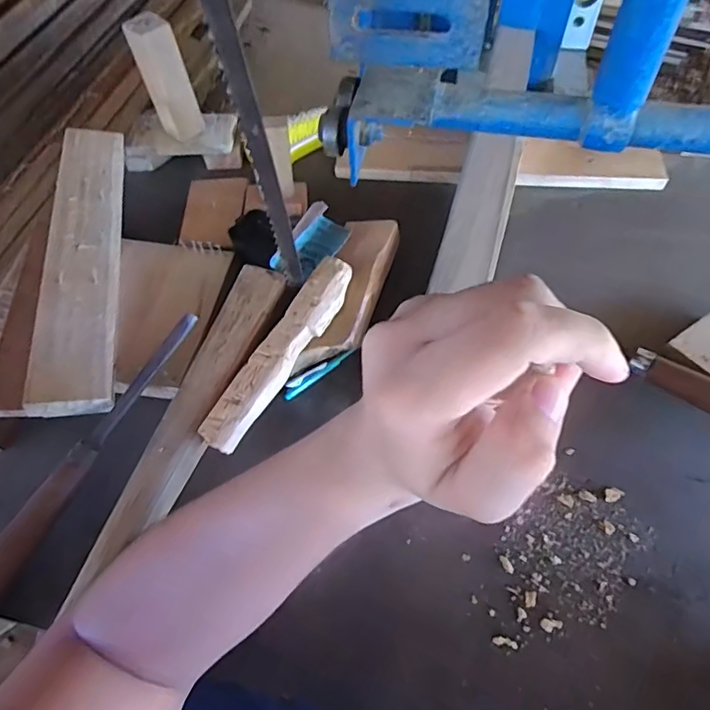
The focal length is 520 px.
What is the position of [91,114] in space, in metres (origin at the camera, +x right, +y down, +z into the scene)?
(-0.739, -0.673, 1.409)

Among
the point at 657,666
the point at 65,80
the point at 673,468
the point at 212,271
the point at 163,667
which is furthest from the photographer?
the point at 65,80

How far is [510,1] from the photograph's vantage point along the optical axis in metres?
0.673

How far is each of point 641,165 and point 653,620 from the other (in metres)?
0.484

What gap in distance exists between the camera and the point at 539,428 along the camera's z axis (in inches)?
6.38

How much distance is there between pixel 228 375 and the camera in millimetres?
451

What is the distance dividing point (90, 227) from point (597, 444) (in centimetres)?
53.0

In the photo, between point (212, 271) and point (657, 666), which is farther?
point (212, 271)

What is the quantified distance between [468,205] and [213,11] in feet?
1.050

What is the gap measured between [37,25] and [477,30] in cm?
139.6

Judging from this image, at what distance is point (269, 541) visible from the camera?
278mm

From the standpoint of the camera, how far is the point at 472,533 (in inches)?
16.15

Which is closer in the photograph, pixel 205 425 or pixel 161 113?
pixel 205 425

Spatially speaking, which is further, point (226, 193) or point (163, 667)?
point (226, 193)

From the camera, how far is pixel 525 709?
34.9 centimetres

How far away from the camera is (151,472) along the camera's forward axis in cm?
41.2

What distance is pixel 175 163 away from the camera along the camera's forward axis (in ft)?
2.157

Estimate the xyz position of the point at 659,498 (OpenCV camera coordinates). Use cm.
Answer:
(24.2, 11.3, 41.9)

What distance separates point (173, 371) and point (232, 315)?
73 mm

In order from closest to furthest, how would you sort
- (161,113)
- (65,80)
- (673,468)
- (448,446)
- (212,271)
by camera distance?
(448,446) < (673,468) < (212,271) < (161,113) < (65,80)

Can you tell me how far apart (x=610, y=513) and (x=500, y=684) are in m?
0.153

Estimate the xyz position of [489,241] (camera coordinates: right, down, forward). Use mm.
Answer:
(132, -112, 504)

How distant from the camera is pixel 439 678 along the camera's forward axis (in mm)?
363
